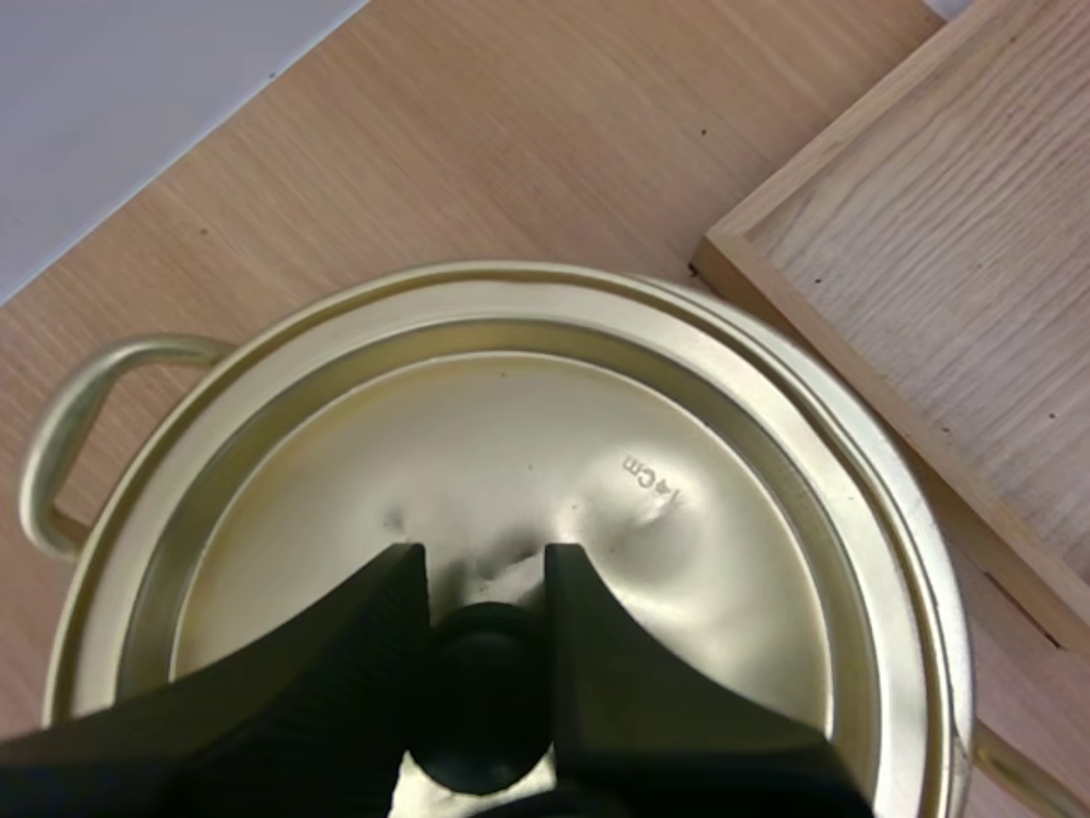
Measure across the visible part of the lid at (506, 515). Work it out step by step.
True size ≈ 16.5 cm
Edges: (128, 471), (948, 567)
Size in pixels = √((948 − 128)² + (567 − 471)²) = 826 px
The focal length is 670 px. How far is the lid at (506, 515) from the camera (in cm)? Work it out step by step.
Distance from the camera = focal length × true size / size in pixels = 670 × 16.5 / 826 = 13.4 cm
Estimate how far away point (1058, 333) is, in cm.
19.8
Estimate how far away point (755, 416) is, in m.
0.134
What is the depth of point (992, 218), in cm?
20.3
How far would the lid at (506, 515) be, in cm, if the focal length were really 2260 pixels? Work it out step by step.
Distance from the camera = focal length × true size / size in pixels = 2260 × 16.5 / 826 = 45.1 cm
